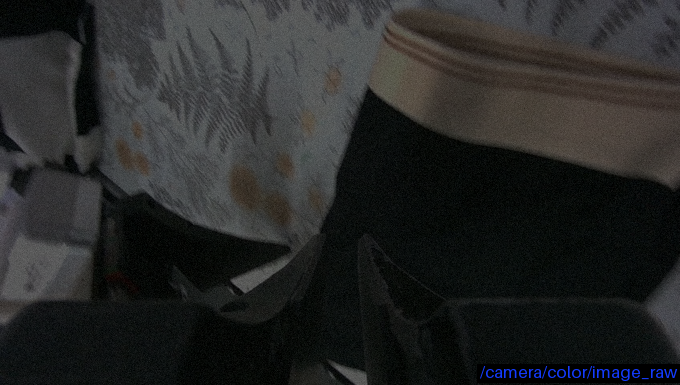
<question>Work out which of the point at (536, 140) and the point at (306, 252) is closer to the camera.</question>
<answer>The point at (306, 252)</answer>
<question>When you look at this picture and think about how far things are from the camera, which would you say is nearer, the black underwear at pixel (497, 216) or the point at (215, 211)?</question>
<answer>The black underwear at pixel (497, 216)</answer>
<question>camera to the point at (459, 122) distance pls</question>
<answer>15.1cm</answer>
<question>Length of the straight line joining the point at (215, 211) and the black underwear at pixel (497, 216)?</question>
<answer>26.1cm</answer>
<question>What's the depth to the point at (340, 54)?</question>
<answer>21.2cm</answer>
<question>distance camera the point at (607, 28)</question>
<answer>13.9cm</answer>
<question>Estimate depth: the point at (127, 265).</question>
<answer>18.3cm</answer>
